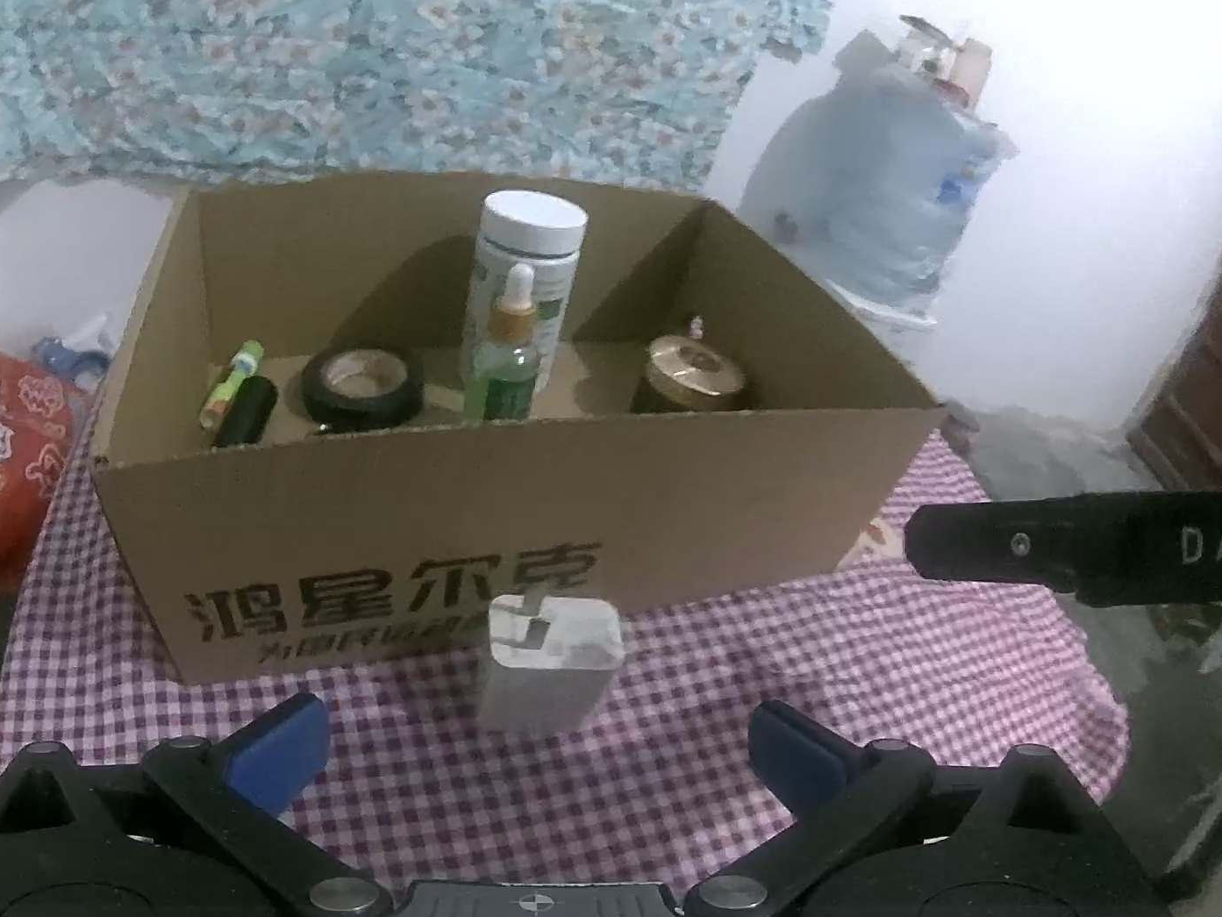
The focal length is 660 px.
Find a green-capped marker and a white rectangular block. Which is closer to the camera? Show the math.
Green-capped marker: pixel (230, 393), depth ≈ 28.2 cm
White rectangular block: pixel (550, 665), depth ≈ 18.7 cm
Depths: 18.7 < 28.2
Closer: white rectangular block
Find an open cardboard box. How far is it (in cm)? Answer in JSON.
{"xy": [396, 533], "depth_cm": 17.7}
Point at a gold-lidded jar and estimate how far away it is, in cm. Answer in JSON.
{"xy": [699, 376], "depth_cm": 31.5}
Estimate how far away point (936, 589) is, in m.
0.311
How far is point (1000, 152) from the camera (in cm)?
69.8
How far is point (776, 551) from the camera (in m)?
0.262
